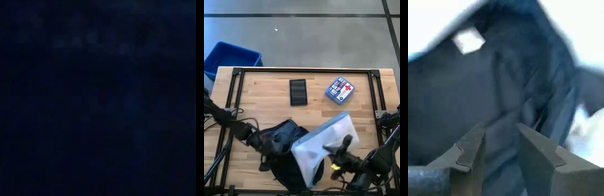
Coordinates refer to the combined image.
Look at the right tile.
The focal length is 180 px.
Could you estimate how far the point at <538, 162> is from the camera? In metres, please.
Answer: The camera is 0.074 metres from the point at <538, 162>.
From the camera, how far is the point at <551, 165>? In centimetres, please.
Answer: Looks like 6.4 centimetres.
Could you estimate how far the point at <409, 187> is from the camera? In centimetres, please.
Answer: The camera is 3.2 centimetres from the point at <409, 187>.
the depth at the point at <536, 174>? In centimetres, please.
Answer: 7.6 centimetres.
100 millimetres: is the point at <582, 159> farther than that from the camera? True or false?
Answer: False.
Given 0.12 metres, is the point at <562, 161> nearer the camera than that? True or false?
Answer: True.
